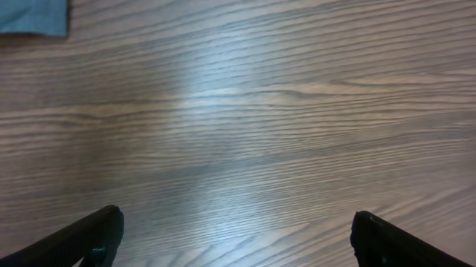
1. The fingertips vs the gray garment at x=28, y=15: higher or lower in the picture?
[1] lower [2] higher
[1] lower
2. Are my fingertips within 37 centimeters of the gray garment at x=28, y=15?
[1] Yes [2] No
[1] Yes
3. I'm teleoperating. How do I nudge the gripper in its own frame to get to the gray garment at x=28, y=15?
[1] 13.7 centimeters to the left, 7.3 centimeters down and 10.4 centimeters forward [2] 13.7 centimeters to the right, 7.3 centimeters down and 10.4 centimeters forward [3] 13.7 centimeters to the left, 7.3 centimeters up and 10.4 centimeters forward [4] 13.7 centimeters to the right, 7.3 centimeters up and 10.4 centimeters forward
[3] 13.7 centimeters to the left, 7.3 centimeters up and 10.4 centimeters forward
